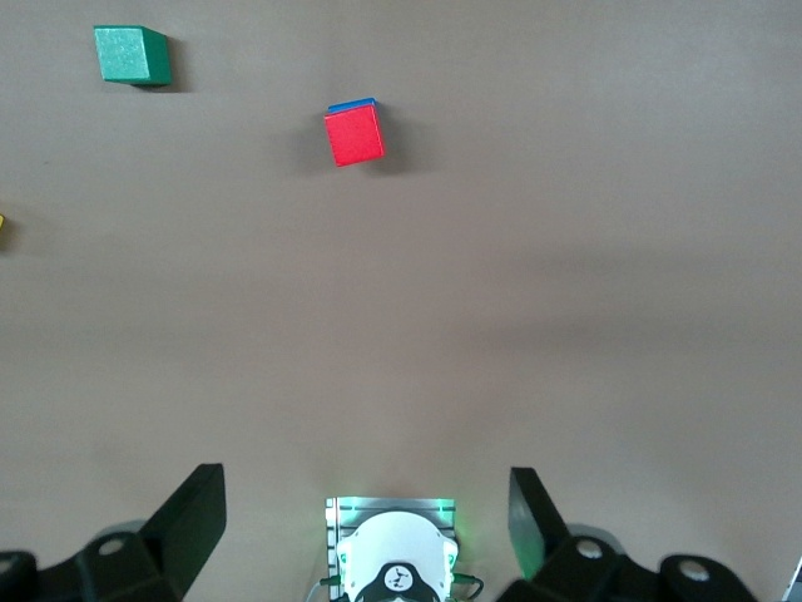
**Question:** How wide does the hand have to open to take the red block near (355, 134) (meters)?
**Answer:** The estimated width of the red block near (355, 134) is 0.049 m.

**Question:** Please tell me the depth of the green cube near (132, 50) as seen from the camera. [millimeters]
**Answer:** The green cube near (132, 50) lies at roughly 475 mm from the camera.

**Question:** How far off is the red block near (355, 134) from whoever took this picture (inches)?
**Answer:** In this image, the depth of the red block near (355, 134) is roughly 18.4 in.

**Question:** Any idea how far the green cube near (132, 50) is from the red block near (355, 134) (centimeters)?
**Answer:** The distance of the green cube near (132, 50) from the red block near (355, 134) is about 23.8 cm.

